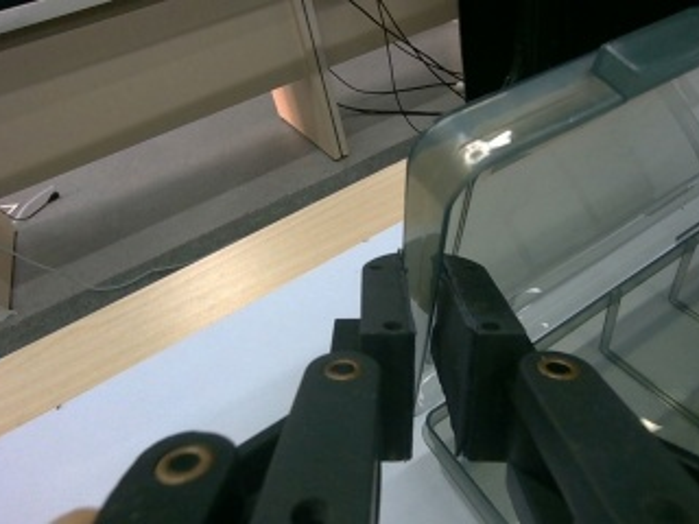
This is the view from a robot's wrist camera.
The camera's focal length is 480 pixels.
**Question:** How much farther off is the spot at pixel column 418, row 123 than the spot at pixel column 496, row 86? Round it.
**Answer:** around 50 centimetres

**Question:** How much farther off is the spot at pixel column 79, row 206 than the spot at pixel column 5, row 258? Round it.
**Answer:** around 27 centimetres

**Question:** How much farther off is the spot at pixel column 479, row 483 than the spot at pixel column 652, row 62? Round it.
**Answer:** around 10 centimetres

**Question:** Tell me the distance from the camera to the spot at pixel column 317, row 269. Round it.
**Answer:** around 31 centimetres

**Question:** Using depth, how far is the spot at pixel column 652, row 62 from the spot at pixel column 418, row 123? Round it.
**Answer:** around 186 centimetres

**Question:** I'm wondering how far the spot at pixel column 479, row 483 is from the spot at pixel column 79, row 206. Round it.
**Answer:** around 208 centimetres

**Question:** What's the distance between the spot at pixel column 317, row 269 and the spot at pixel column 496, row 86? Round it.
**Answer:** around 126 centimetres

